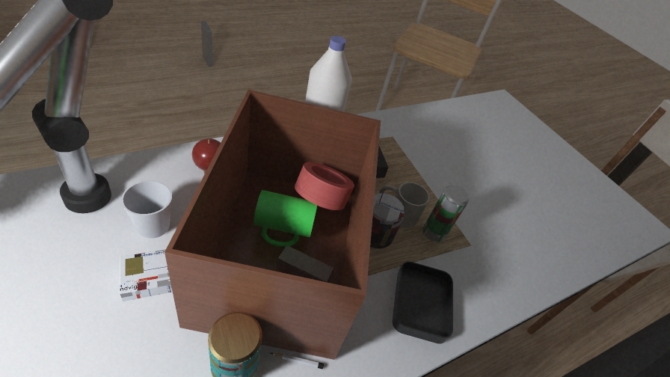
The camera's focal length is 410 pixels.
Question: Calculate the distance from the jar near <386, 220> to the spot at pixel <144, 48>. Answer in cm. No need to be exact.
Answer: 239 centimetres or so.

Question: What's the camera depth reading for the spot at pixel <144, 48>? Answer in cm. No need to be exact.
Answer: Approximately 256 centimetres.

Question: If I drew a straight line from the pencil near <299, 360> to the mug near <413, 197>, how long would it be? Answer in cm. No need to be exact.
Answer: Close to 44 centimetres.

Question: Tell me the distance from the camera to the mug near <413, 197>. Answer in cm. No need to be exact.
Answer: Roughly 92 centimetres from the viewpoint.

